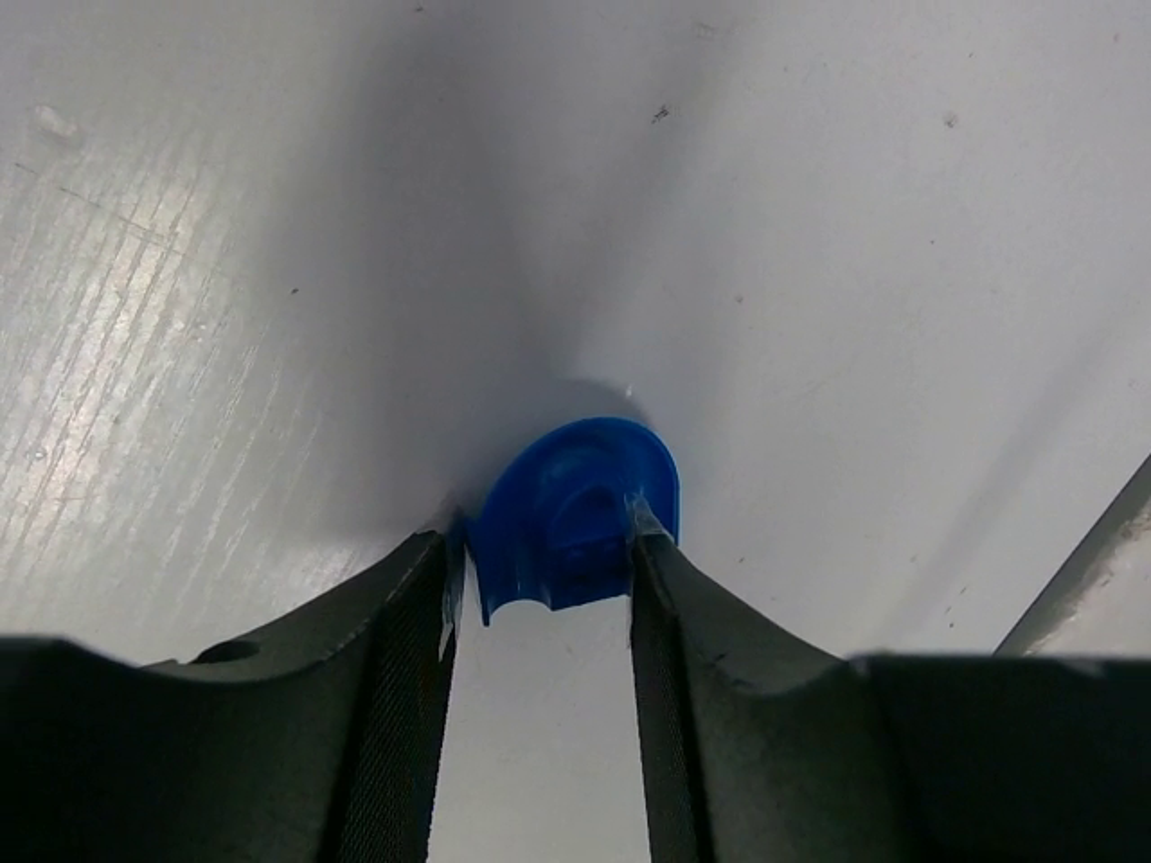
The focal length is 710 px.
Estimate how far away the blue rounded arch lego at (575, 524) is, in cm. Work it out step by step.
True span: about 3.9 cm
Edge pixels: (557, 430), (591, 601)
Span in the image = sqrt((591 - 557)^2 + (601 - 430)^2) = 174 px
Depth = focal length * true span / span in the image = 710 * 3.9 / 174 = 15.9 cm
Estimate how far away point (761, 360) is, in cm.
15.9
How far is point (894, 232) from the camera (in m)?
0.16
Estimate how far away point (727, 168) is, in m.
0.14
